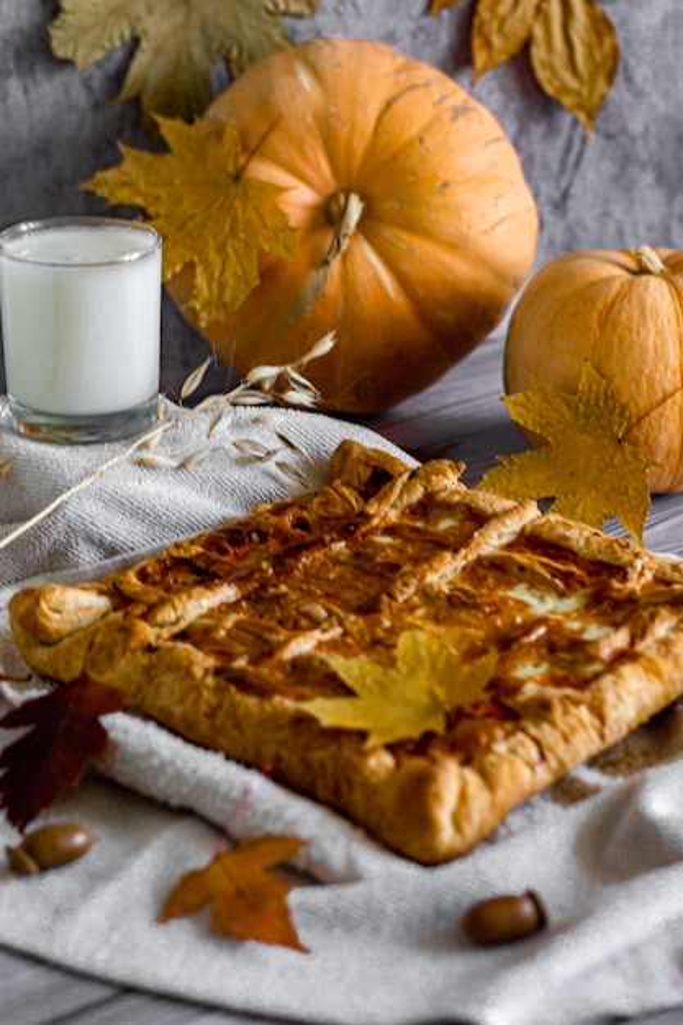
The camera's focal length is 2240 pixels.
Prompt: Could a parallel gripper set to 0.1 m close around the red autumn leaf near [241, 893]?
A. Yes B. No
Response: A.

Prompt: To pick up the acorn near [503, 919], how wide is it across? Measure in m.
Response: 0.02 m

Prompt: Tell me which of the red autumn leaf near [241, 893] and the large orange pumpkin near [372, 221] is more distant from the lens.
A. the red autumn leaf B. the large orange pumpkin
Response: B.

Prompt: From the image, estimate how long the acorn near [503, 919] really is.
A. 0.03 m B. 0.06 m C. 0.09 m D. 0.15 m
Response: A.

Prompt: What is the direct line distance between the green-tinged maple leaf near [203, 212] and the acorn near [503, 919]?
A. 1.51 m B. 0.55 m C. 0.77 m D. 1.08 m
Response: B.

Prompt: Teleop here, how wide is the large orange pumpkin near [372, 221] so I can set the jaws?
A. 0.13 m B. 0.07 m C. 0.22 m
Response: C.

